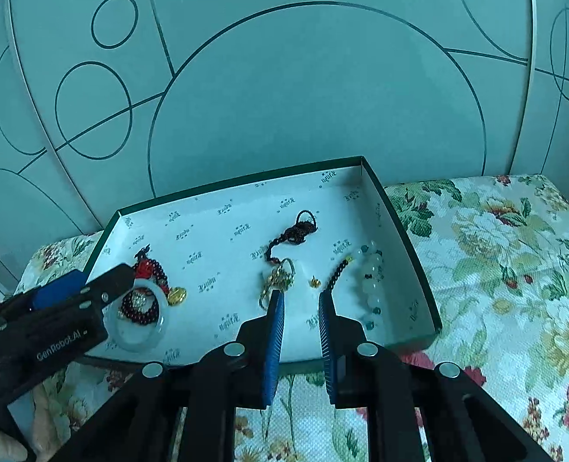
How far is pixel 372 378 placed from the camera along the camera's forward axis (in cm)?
6.5

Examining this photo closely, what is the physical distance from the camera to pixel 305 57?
240mm

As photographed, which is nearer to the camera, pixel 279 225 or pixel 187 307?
pixel 187 307

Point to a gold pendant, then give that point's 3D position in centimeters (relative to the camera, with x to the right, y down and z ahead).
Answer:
(280, 274), at (-0.4, 3.6, 21.7)

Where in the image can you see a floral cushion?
(518, 278)

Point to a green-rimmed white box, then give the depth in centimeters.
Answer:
(410,253), 18.4 centimeters

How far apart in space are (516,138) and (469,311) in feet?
1.02

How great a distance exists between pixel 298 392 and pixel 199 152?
291mm

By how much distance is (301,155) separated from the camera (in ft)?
1.06

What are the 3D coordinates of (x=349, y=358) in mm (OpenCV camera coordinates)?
(20, 40, 75)

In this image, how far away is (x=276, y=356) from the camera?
85mm

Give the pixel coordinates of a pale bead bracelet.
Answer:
(371, 274)

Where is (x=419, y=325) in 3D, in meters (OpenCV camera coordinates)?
(0.094, 0.067, 0.163)

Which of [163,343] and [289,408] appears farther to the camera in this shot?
[163,343]

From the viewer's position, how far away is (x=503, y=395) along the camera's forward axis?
0.362 ft

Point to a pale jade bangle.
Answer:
(159, 330)

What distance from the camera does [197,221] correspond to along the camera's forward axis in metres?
0.32

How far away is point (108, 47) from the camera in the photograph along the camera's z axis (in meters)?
0.21

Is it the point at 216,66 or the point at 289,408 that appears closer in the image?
the point at 289,408

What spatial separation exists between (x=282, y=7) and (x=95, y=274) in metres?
0.36

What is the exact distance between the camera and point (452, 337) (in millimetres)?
157

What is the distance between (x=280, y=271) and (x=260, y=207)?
11.1cm
